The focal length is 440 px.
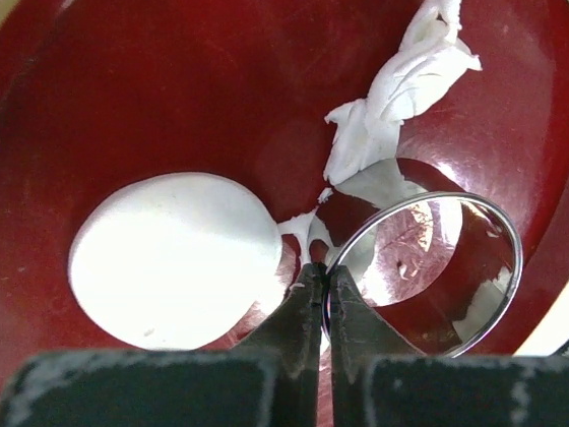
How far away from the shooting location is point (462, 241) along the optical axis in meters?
0.165

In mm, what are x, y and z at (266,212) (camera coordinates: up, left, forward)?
(0, 6, 151)

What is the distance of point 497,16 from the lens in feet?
0.510

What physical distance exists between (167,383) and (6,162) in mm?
101

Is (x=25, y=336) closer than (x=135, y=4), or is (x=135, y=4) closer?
(x=135, y=4)

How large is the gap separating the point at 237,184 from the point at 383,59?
0.065 meters

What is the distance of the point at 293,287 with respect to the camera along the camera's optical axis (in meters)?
0.115

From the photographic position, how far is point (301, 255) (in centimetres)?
16.7

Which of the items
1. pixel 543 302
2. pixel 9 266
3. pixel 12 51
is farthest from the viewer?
pixel 543 302

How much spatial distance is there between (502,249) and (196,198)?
0.103m

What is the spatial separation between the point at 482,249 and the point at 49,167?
13.9 centimetres

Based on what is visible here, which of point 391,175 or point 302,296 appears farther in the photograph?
point 391,175

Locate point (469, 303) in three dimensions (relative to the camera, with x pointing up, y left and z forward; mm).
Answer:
(-34, -70, 157)

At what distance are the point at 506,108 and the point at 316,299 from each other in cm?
13.3

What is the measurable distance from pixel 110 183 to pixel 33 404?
3.91 inches

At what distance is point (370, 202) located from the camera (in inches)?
5.35

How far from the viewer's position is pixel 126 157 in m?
0.125

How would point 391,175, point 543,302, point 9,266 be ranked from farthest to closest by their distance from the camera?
point 543,302, point 391,175, point 9,266

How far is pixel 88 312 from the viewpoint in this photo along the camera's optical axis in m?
0.138

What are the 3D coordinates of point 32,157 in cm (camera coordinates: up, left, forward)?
(1.4, 6.2, 11.5)

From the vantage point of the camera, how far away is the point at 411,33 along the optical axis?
0.138 metres

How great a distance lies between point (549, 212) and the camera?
238 mm

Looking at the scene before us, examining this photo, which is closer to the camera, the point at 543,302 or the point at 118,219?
the point at 118,219
